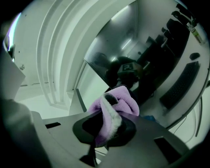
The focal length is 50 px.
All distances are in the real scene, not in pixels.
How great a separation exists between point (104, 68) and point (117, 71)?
39 mm

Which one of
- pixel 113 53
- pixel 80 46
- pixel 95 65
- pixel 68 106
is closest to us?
pixel 113 53

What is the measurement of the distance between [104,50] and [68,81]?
1041 millimetres

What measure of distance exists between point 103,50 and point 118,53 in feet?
0.146

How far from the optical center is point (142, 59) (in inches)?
3.36

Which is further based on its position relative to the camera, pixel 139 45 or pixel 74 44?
pixel 74 44

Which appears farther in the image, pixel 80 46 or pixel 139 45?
pixel 80 46

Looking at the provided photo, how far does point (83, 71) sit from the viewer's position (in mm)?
845

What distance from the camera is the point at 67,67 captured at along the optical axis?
2.572ft

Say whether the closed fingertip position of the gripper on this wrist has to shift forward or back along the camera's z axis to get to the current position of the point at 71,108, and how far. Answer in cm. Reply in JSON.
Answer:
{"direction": "forward", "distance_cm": 18.2}

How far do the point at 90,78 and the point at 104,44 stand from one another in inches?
27.98

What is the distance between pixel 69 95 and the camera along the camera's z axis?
0.977 metres

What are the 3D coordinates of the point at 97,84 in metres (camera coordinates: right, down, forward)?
(-0.125, 0.004, 0.714)

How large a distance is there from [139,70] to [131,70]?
1.8 centimetres

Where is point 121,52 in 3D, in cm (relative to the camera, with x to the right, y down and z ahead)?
(3.6, -7.6, 10.3)

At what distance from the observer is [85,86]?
87.1cm

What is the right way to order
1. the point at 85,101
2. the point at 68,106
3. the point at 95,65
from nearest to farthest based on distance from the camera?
the point at 95,65
the point at 85,101
the point at 68,106

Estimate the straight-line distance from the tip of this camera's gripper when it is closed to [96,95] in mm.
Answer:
684

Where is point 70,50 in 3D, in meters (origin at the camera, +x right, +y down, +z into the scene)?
(-0.593, -0.552, 0.616)

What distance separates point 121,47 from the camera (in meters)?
0.101

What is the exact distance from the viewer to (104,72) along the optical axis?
5.30 inches

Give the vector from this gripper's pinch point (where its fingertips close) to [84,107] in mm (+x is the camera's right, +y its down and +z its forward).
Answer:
(-80, 41, 71)

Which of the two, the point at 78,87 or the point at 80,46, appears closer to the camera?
the point at 80,46

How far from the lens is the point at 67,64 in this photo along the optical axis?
29.70 inches

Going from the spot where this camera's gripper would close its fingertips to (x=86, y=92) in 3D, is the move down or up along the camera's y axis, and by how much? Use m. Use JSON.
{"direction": "down", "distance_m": 0.107}

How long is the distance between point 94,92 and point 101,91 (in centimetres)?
12.8

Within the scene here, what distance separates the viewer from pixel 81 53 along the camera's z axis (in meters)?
0.632
